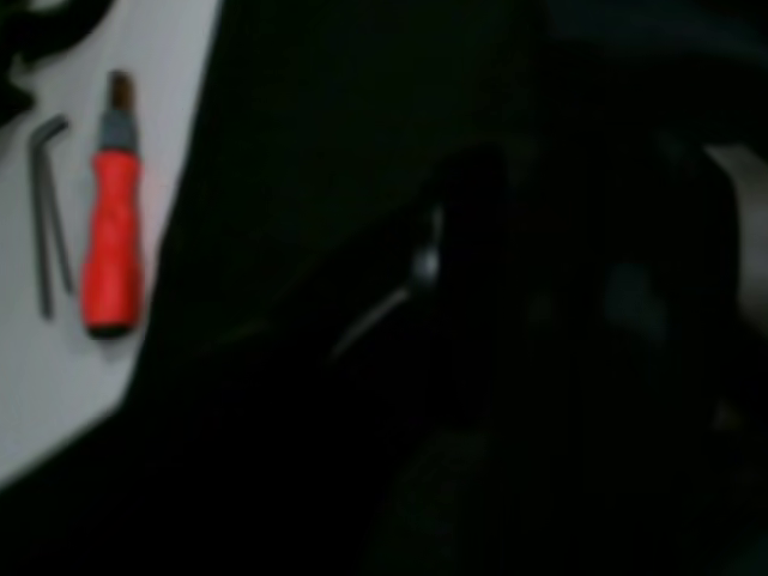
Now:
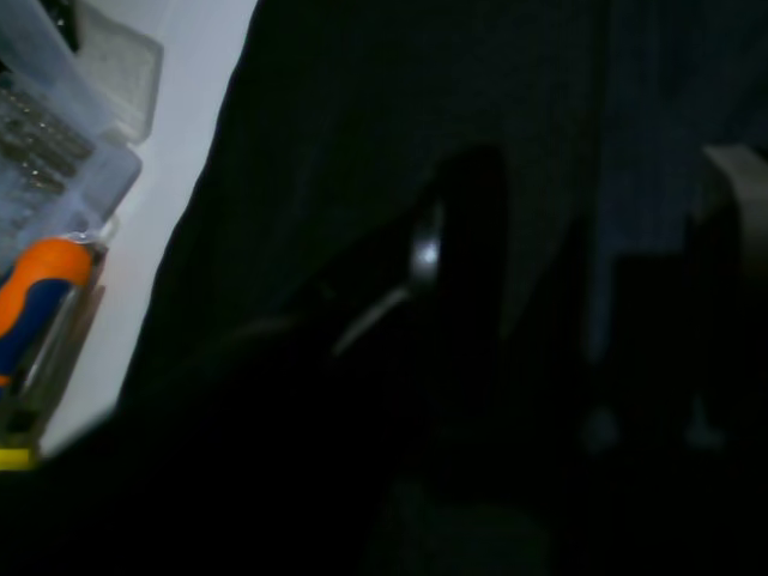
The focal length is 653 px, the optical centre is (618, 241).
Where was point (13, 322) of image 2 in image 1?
out of view
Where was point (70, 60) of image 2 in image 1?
out of view
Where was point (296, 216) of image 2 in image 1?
out of view
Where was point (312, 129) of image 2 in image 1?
out of view
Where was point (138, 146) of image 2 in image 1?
out of view
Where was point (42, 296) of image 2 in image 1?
out of view
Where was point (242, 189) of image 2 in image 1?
out of view
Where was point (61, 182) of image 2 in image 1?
out of view
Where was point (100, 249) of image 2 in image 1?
out of view
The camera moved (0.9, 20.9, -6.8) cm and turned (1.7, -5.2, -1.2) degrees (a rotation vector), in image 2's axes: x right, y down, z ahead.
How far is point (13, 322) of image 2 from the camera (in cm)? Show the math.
Match in image 1: out of view, so can't triangulate
Depth: about 27.2 cm
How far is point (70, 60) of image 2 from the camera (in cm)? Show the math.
Match in image 1: out of view, so can't triangulate
Depth: about 28.8 cm
